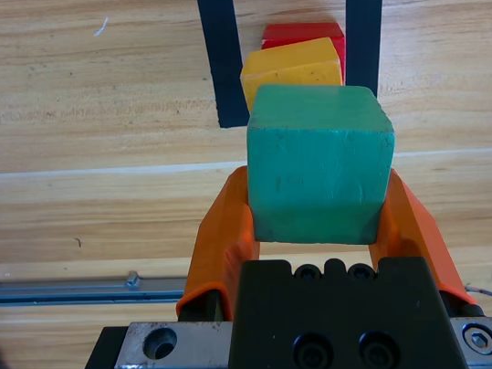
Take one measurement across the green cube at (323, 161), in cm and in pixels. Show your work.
Actual span ≈ 4.0 cm
Opposite edges: (248, 160), (392, 163)
Span in the image = sqrt((392 - 248)^2 + (163 - 160)^2) = 144 px
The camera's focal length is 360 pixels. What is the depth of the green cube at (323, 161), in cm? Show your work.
Distance from the camera = focal length * actual span / span in the image = 360 * 4.0 / 144 = 10.0 cm
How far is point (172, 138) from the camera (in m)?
0.244
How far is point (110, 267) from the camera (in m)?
0.311
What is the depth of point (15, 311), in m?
0.345
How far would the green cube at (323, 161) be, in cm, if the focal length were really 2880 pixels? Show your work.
Distance from the camera = focal length * actual span / span in the image = 2880 * 4.0 / 144 = 80.0 cm
